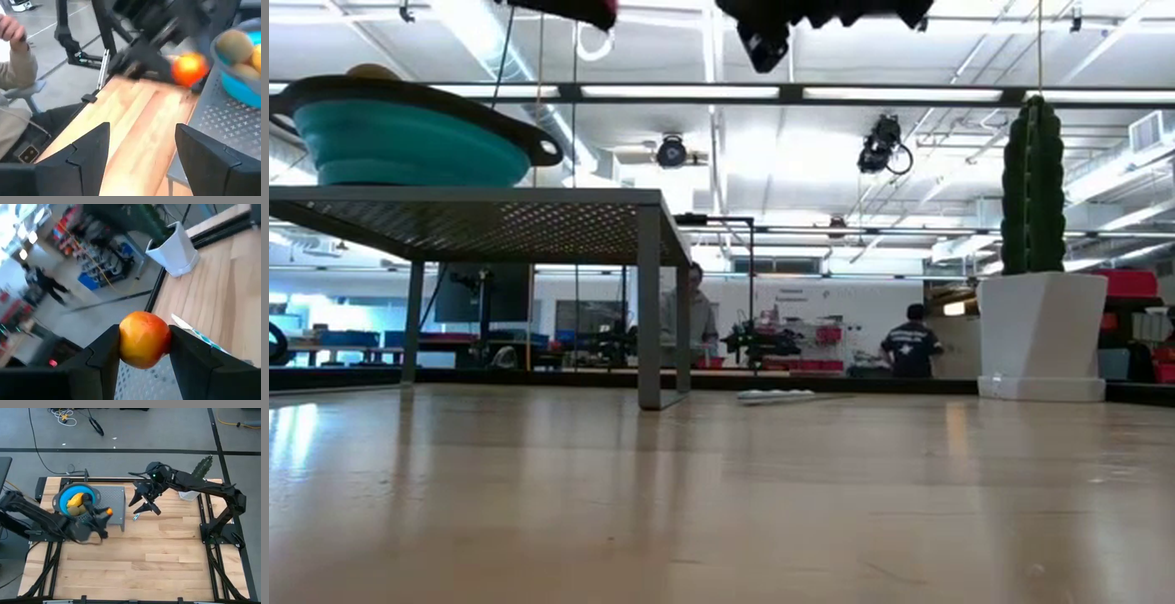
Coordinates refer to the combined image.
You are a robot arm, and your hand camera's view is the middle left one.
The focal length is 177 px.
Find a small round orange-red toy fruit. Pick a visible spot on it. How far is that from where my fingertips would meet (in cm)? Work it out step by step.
Where the fingertips would meet: pixel (144, 334), depth ≈ 11.0 cm
Small round orange-red toy fruit: pixel (144, 339), depth ≈ 8.6 cm
Ahead = object depth − fingertip depth = 8.6 − 11.0 = -2.4 cm
Right of the fingertips ≈ -0.2 cm
Down from the fingertips ≈ -0.2 cm
Straight-line distance = √(ahead² + right² + down²) = √((-2.4)² + (-0.2)² + (-0.2)²) = 2.4 cm
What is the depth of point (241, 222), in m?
0.550
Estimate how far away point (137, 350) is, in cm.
8.6
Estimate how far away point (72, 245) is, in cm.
311.5
